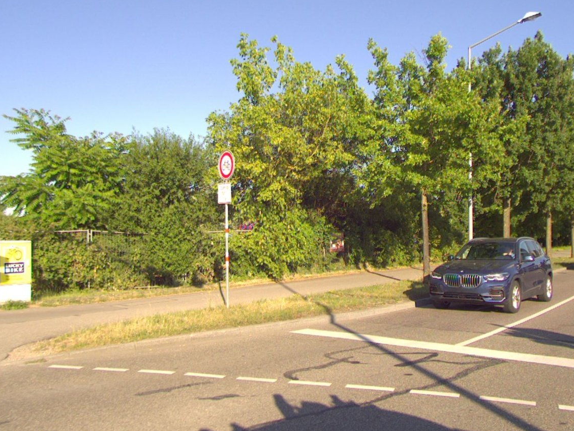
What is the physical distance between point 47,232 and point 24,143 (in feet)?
11.9

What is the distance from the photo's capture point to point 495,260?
1211 centimetres

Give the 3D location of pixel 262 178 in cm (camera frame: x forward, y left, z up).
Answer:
(1806, 90, 127)

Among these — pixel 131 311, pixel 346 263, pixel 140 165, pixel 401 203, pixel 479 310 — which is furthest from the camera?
pixel 401 203

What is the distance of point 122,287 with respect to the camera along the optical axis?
16.3 m

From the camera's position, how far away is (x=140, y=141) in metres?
16.8

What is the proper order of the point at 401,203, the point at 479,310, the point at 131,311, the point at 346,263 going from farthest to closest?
the point at 401,203, the point at 346,263, the point at 479,310, the point at 131,311

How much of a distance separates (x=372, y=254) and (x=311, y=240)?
5.09 metres

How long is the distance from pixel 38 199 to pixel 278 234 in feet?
26.4

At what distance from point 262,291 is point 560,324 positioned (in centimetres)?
797

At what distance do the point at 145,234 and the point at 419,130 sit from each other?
9.79 m

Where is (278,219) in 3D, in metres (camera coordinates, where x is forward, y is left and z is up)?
(18.81, 0.34, -0.14)

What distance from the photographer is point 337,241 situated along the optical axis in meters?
22.7

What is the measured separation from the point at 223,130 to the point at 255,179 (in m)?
2.14

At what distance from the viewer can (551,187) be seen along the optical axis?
30.7 meters

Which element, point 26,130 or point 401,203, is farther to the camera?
point 401,203

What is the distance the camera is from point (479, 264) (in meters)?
12.1

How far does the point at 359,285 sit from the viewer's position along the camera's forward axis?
1660 centimetres

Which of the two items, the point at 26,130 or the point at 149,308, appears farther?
the point at 26,130

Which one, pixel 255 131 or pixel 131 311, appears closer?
pixel 131 311

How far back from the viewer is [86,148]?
17.9m

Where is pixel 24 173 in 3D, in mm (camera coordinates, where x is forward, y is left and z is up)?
(17035, 8994, 1392)

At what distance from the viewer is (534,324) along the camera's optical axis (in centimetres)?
948
